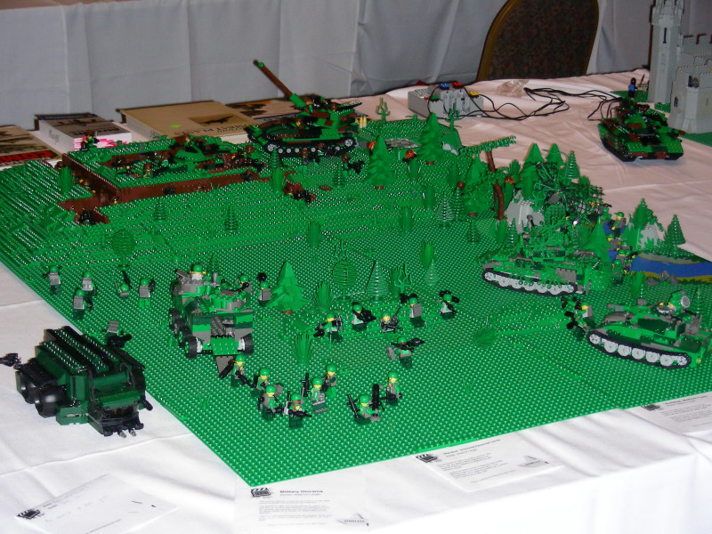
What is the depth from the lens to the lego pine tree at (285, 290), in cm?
231.7
